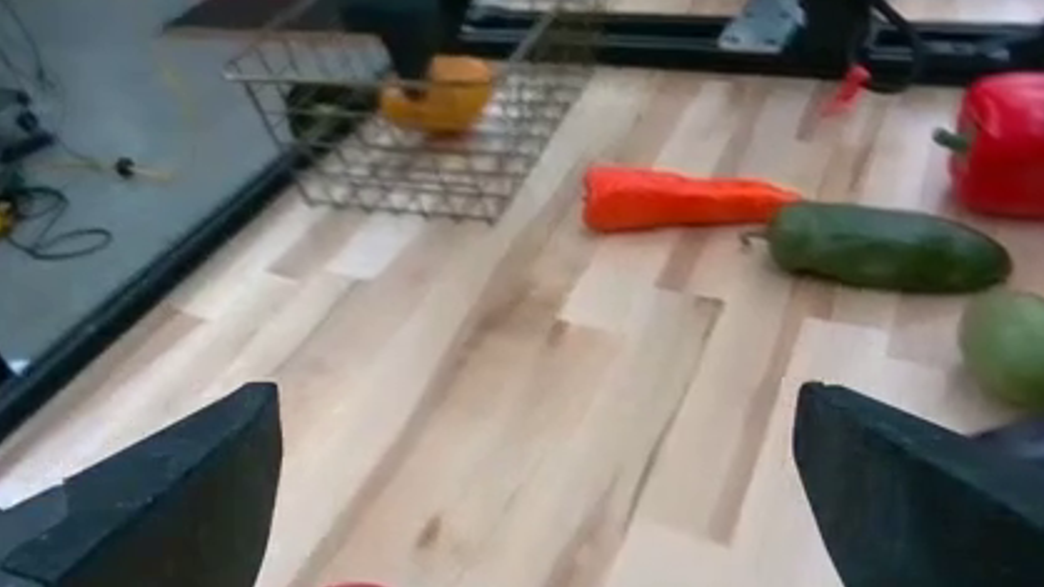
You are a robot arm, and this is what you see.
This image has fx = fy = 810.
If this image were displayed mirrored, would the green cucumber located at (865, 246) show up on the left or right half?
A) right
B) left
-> B
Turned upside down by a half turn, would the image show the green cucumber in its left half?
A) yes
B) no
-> A
